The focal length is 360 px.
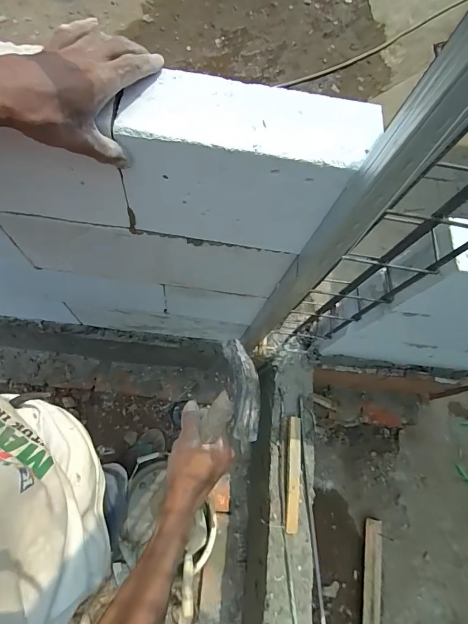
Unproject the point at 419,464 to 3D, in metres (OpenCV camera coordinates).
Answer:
(0.769, 0.629, 1.622)

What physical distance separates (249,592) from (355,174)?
1.358m

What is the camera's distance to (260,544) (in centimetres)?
125.9

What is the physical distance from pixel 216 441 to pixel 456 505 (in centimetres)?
149.7

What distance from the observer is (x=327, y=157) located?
1.237ft

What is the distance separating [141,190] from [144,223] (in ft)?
0.254

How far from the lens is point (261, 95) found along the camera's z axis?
0.386 m

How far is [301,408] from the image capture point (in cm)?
113.8

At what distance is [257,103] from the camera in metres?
0.382

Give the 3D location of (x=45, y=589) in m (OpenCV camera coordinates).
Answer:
(-0.171, 0.247, 0.336)

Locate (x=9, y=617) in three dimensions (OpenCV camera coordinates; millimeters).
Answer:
(-142, 191, 235)

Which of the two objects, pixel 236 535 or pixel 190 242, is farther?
pixel 236 535

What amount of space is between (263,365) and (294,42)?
2.175 m

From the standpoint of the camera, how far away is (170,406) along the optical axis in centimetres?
138.8

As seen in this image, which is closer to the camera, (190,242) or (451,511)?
(190,242)

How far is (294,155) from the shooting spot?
0.370 metres

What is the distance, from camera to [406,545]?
1.495m

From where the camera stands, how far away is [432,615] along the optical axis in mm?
1423

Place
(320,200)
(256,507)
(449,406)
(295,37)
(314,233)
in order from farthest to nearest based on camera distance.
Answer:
(295,37), (449,406), (256,507), (314,233), (320,200)

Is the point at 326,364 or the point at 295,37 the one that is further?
the point at 295,37

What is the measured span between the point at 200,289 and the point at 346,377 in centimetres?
89.8

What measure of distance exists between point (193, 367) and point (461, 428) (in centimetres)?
119.2

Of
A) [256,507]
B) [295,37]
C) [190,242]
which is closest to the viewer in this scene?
[190,242]
